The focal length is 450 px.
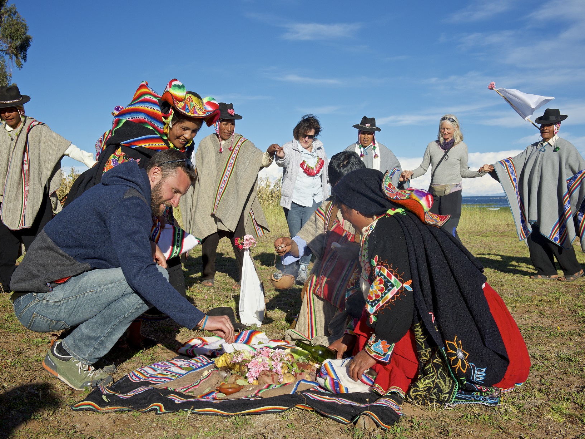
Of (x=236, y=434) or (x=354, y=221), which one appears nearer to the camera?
(x=236, y=434)

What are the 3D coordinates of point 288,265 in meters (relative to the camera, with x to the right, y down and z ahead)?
(-0.03, 0.40, 3.97)

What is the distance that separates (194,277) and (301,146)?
2.50 meters

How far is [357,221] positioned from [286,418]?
1.23 meters

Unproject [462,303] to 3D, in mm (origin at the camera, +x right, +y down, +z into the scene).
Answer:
(972, 481, 2563)

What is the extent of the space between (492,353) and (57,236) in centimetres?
264

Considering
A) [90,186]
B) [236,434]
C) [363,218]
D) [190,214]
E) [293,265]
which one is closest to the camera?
[236,434]

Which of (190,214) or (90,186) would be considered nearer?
(90,186)

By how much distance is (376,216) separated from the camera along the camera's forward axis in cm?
278

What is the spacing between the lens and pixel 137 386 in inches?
111

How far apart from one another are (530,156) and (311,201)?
3.41 metres

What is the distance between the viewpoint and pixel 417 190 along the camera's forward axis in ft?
8.94

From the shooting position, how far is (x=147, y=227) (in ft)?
8.56

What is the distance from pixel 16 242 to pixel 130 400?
3785 mm

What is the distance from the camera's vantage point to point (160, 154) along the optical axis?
2849 millimetres

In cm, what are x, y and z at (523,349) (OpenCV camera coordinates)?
(139, 78, 269)

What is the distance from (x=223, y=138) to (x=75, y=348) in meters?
4.04

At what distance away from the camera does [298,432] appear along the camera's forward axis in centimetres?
240

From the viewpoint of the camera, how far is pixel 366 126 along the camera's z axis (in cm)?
687

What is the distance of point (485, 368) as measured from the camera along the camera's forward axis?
8.27 feet

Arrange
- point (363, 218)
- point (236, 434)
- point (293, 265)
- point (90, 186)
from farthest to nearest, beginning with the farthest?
point (293, 265) → point (90, 186) → point (363, 218) → point (236, 434)

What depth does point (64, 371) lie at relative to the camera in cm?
282

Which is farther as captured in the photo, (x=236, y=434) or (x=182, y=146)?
(x=182, y=146)
